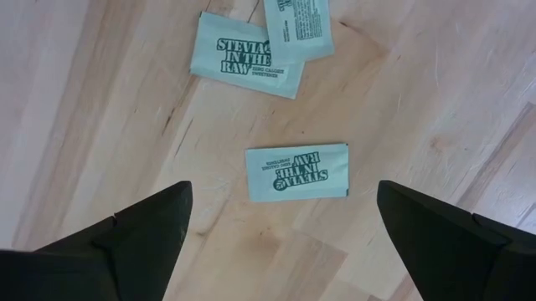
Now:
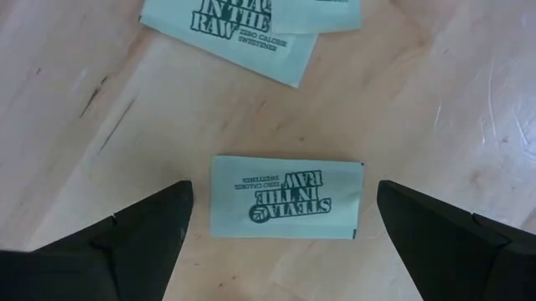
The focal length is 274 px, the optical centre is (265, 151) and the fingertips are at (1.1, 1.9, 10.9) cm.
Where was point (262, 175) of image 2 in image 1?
[278, 159]
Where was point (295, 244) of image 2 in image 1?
[307, 202]
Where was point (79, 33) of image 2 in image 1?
[155, 85]
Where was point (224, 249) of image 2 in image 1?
[260, 210]
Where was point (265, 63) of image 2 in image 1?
[272, 86]
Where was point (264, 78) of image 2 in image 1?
[272, 96]
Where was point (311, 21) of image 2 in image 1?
[298, 54]
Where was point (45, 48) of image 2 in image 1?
[137, 97]
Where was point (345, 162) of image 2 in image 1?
[334, 144]
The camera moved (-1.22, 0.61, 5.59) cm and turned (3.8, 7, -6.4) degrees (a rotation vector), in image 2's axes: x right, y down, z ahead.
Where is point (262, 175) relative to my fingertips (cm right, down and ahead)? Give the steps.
Match in image 1: (278, 159)
Lens distortion: small
Corrected for the turn = (278, 159) rotated by (-3.8, -7, 6.4) degrees = (243, 177)
Disparity in x = 243 − 262 = -19 px
Pixels from centre = 243 − 265 = -22 px
Depth = (focal length × move right − pixels from centre × move ahead) / disparity = (274 × (-1.22) − (-22) × 5.59) / (-19) = (-334.28 − (-122.98)) / (-19) = -211.3 / (-19) = 11.1 cm
Right of the camera = (x − centre x) × depth / focal length = (262 − 265) × 11.1 / 274 = -0.1 cm
Down from the camera = (y − centre y) × depth / focal length = (175 − 151) × 11.1 / 274 = 1.0 cm
Offset = (right, down, depth) − fingertips = (-0.1, 1.0, 11.1) − (1.1, 1.9, 10.9) = (-1.2, -0.9, 0.2) cm
If I closed now, would that point be between the fingertips? yes
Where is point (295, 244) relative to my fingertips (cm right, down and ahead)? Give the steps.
Match in image 1: (307, 202)
Lens distortion: small
Corrected for the turn = (307, 202) rotated by (-3.8, -7, 6.4) degrees = (267, 223)
Disparity in x = 267 − 295 = -28 px
Pixels from centre = 267 − 265 = 2 px
Depth = (focal length × move right − pixels from centre × move ahead) / disparity = (274 × (-1.22) − 2 × 5.59) / (-28) = (-334.28 − 11.18) / (-28) = -345.46 / (-28) = 12.3 cm
Right of the camera = (x − centre x) × depth / focal length = (295 − 265) × 12.3 / 274 = 1.3 cm
Down from the camera = (y − centre y) × depth / focal length = (244 − 151) × 12.3 / 274 = 4.2 cm
Offset = (right, down, depth) − fingertips = (1.3, 4.2, 12.3) − (1.1, 1.9, 10.9) = (0.2, 2.3, 1.4) cm
If I closed now, would that point be between the fingertips? no
